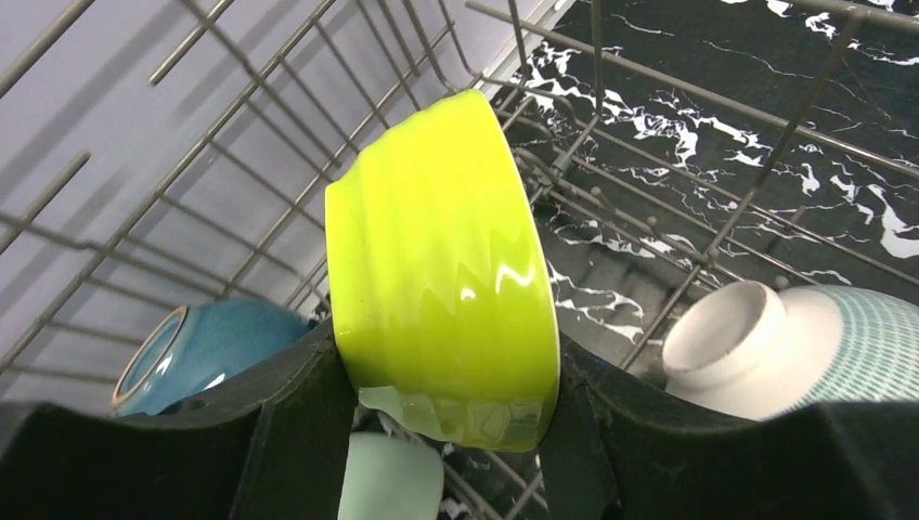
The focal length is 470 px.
Q1. The yellow-green bowl at (441, 291) and the blue-patterned white bowl at (771, 352): which of them is farther from the lens?
A1. The blue-patterned white bowl.

Q2. Based on this photo, what's the distance between the yellow-green bowl at (441, 291) and the blue-patterned white bowl at (771, 352)? Report lengths in cm. Round it.
A2. ~12 cm.

Q3. The yellow-green bowl at (441, 291), length end to end? Report lengths in cm. Round it.
A3. ~8 cm.

